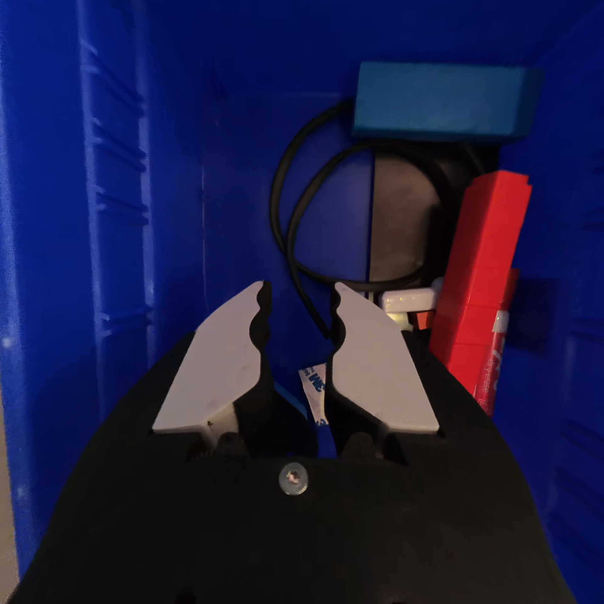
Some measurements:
Is the light blue block located at (444, 101) more distant from the camera than 90 mm?
Yes.
Could you estimate how far the blue bin located at (202, 163) is from the camera?
159 mm.
What's the spatial distance between the white paper strip located at (313, 392) and the red block located at (487, 258)?
124 mm.
Is the gap between the camera and the red block located at (487, 258) smaller than 210 mm?
Yes.
